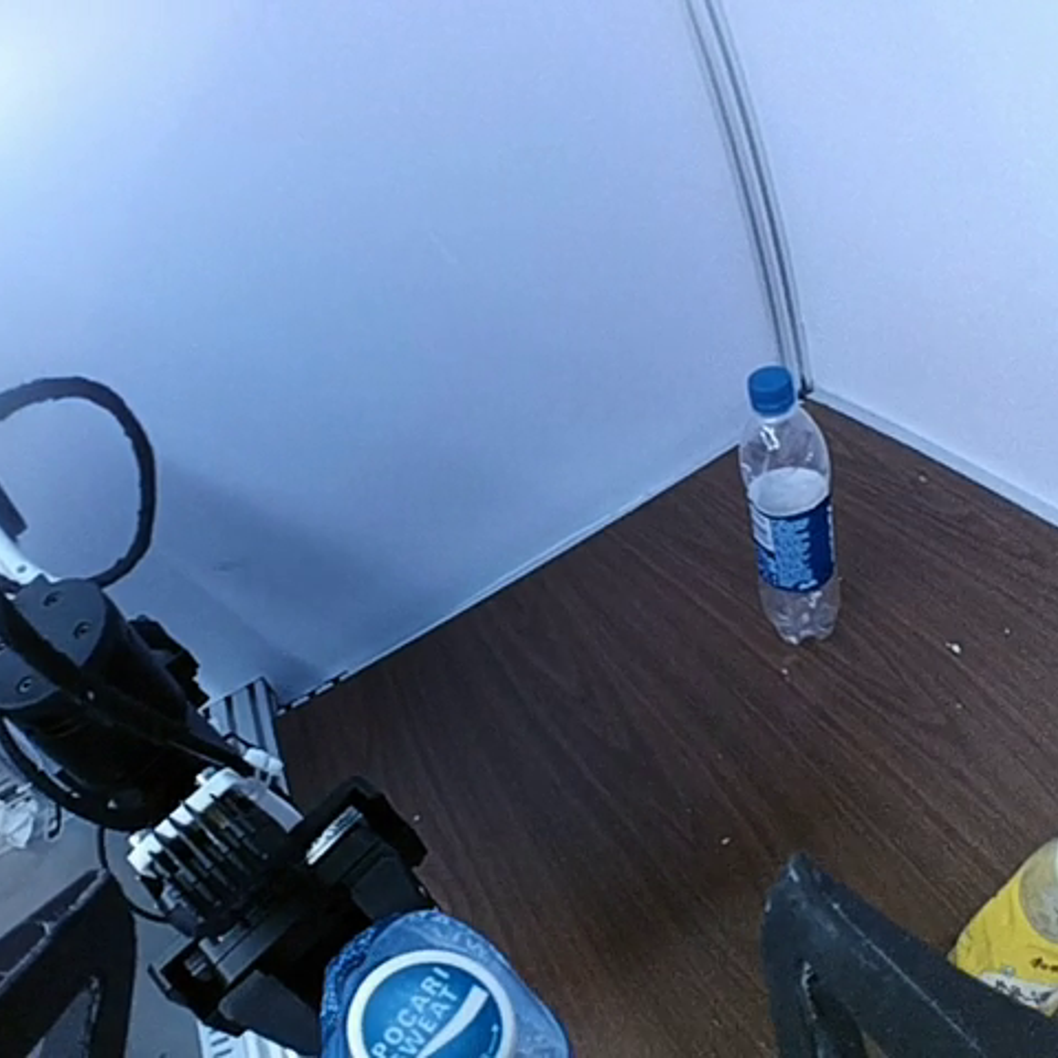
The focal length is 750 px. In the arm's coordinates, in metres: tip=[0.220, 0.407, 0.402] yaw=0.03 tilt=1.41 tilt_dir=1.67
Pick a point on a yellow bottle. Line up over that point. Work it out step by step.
Yellow bottle: pixel (1017, 953)
Where the gripper would land: below the image
Gap right in the image ≈ 0.151 m
Gap up in the image ≈ 0.028 m
Image right, in the arm's axes = (cos(yaw), sin(yaw)) = (cos(0.03), sin(0.03)) = (1.000, 0.030)
Image up, in the arm's axes = (-sin(yaw), cos(yaw)) = (-0.030, 1.000)
Move = gap right × image right + gap up × image up = 0.151 × (1.000, 0.030) + 0.028 × (-0.030, 1.000) = (0.150, 0.033) m
Goal = tip + move = (0.220, 0.407) + (0.150, 0.033) = (0.370, 0.440) m
Length of the move = √(0.150² + 0.033²) = 0.154 m
Lined up to begin with (within 0.02 m)? 0.154 ≥ 0.02, so no
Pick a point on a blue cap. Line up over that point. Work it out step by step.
Blue cap: pixel (772, 386)
Where the gripper would land: below the image
Gap right in the image ≈ 0.164 m
Gap up in the image ≈ 0.362 m
Image right, in the arm's axes = (cos(yaw), sin(yaw)) = (cos(0.03), sin(0.03)) = (1.000, 0.030)
Image up, in the arm's axes = (-sin(yaw), cos(yaw)) = (-0.030, 1.000)
Move = gap right × image right + gap up × image up = 0.164 × (1.000, 0.030) + 0.362 × (-0.030, 1.000) = (0.153, 0.367) m
Goal = tip + move = (0.220, 0.407) + (0.153, 0.367) = (0.373, 0.774) m
Length of the move = √(0.153² + 0.367²) = 0.398 m
Lined up to begin with (within 0.02 m)? 0.398 ≥ 0.02, so no
